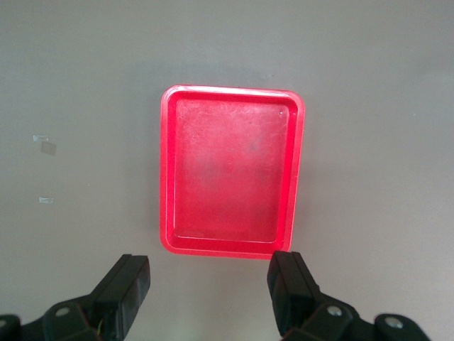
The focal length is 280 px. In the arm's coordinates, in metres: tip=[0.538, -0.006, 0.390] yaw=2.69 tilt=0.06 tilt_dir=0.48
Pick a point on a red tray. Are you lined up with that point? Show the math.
Red tray: at (231, 171)
Going straight down, the gripper lands at: (229, 168)
Gap right in the picture: about 0.005 m
Gap up in the picture: about -0.006 m
Picture right, in the arm's axes = (cos(yaw), sin(yaw)) = (cos(2.69), sin(2.69)) = (-0.900, 0.436)
Picture up, in the arm's axes = (-sin(yaw), cos(yaw)) = (-0.436, -0.900)
Move = gap right * picture right + gap up * picture up = 0.005 * (-0.900, 0.436) + (-0.006) * (-0.436, -0.900) = (-0.002, 0.008) m
Goal = tip + move = (0.538, -0.006) + (-0.002, 0.008) = (0.536, 0.002) m
Length of the move = sqrt((-0.002)^2 + 0.008^2) = 0.008 m
Lined up (within 0.02 m)? 0.008 < 0.02, so yes
